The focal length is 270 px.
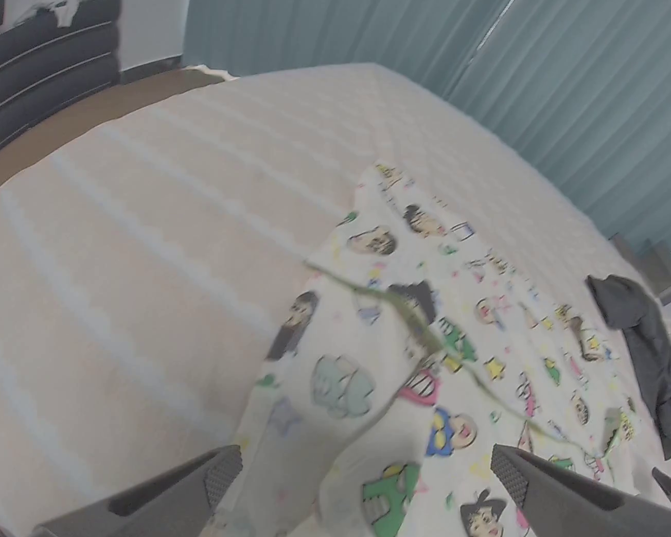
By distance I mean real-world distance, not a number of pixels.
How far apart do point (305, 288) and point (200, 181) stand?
16.3 cm

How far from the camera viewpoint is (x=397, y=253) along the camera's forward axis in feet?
0.783

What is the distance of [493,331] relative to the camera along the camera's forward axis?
244 mm

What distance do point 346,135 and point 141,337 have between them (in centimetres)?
39.7

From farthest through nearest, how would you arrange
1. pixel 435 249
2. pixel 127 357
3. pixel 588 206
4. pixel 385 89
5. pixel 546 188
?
pixel 588 206 → pixel 546 188 → pixel 385 89 → pixel 435 249 → pixel 127 357

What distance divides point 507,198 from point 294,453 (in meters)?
0.629

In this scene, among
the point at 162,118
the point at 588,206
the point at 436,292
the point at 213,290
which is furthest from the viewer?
the point at 588,206

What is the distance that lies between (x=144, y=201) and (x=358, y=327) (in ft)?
0.742

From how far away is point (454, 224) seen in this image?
0.334m

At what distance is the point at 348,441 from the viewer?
14.0cm

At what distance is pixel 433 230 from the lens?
1.018ft

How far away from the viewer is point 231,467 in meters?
0.082

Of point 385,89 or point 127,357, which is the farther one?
point 385,89

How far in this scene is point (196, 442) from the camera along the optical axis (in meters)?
0.122

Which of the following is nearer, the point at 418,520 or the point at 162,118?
the point at 418,520

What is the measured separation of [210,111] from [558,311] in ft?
1.985

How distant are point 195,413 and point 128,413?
0.043m

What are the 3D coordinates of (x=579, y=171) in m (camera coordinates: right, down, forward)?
(1.232, -0.569, 1.032)

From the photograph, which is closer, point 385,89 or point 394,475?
point 394,475

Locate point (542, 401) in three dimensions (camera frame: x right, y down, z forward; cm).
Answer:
(22.0, 13.5, 20.8)

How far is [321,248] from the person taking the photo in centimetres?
23.9

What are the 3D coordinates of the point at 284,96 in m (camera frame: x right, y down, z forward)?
(-0.099, -0.325, 0.467)

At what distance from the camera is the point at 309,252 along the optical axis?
240 millimetres
